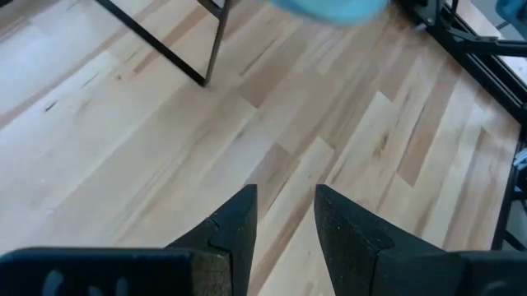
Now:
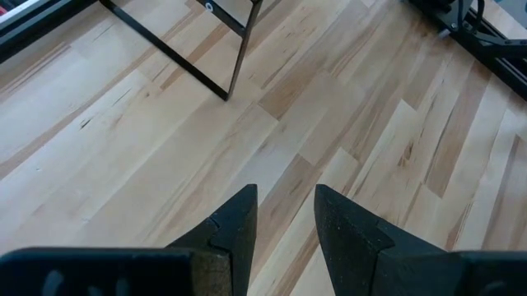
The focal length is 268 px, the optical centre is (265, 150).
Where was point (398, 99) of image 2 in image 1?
[375, 90]
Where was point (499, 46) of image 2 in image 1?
[470, 42]
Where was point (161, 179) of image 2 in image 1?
[135, 167]
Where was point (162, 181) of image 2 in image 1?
[135, 168]
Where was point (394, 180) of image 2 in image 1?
[369, 169]
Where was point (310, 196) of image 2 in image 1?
[288, 185]
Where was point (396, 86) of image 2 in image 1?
[374, 77]
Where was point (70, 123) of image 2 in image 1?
[32, 106]
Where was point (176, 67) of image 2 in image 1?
[151, 50]
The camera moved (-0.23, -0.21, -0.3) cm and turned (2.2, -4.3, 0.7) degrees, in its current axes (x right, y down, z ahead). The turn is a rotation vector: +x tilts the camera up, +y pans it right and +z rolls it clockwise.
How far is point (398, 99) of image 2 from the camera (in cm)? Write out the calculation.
Match in image 1: (375, 90)
Lens distortion: small
With the camera's turn undone = (375, 90) rotated by (-2.2, 4.3, -0.7) degrees = (398, 97)
Shift in y = 97 − 99 = -2 px, too small to triangulate
Depth by eye ≈ 43.1 cm
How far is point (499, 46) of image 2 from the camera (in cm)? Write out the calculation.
Match in image 1: (470, 42)
Lens distortion: small
With the camera's turn undone = (470, 42) rotated by (-2.2, 4.3, -0.7) degrees = (499, 45)
Shift in y = 45 − 46 = -1 px, too small to triangulate
Depth by eye ≈ 48.8 cm
